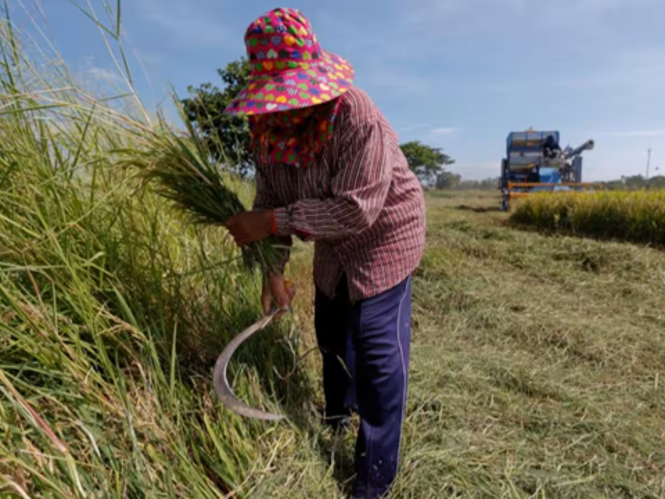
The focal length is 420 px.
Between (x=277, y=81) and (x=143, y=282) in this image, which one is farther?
(x=143, y=282)

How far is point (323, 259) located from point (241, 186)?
167 cm

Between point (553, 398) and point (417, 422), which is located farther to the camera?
point (553, 398)

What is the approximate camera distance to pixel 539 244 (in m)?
5.70

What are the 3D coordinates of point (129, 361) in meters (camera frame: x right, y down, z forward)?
(-0.65, 0.36, 1.35)

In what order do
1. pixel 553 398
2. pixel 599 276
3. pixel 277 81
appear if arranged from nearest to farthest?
1. pixel 277 81
2. pixel 553 398
3. pixel 599 276

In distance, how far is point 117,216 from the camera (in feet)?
4.56

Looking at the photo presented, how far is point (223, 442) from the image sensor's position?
1.35 metres

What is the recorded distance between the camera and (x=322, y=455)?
5.13ft

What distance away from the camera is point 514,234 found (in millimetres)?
6283

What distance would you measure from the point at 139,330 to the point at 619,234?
764 centimetres

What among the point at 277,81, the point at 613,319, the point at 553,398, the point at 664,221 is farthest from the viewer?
the point at 664,221

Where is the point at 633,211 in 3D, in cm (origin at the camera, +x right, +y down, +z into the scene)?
(484, -61, 665)

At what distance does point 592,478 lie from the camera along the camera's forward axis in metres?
1.50

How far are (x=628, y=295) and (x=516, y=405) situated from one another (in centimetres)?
263

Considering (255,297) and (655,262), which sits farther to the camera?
(655,262)

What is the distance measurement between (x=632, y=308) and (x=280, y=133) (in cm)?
357

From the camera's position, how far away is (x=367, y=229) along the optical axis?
1406 millimetres

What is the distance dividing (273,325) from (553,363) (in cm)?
176

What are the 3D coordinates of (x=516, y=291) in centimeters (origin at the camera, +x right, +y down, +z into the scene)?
(168, 39, 382)

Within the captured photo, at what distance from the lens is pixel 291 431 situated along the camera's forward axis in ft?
4.99

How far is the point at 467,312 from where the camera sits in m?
3.25

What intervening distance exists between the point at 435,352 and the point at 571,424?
80cm
